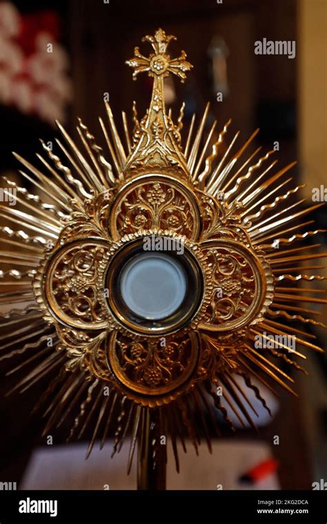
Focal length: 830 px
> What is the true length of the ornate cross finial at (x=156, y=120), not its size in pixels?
14.5cm
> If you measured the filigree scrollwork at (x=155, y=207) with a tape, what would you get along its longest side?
9.0cm
